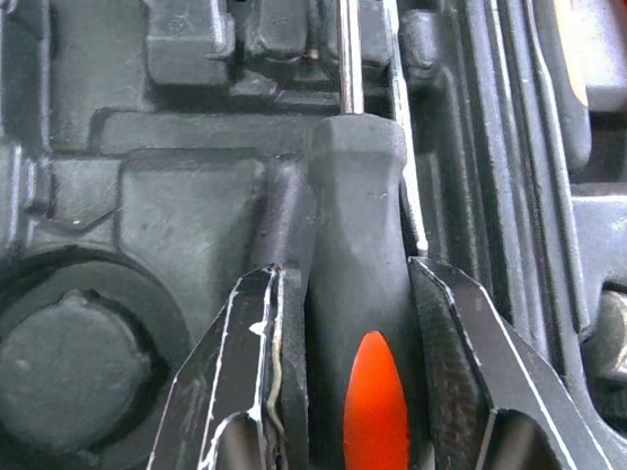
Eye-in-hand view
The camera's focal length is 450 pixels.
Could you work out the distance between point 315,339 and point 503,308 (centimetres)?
It comes to 4.6 cm.

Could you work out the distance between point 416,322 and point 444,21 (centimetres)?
It comes to 8.0 cm.

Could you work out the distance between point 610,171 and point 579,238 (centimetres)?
It comes to 3.5 cm.

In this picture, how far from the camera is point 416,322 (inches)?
Estimated at 3.3 in.

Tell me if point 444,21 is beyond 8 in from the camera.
no

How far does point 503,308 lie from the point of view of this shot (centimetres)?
Roughly 10.1 cm.

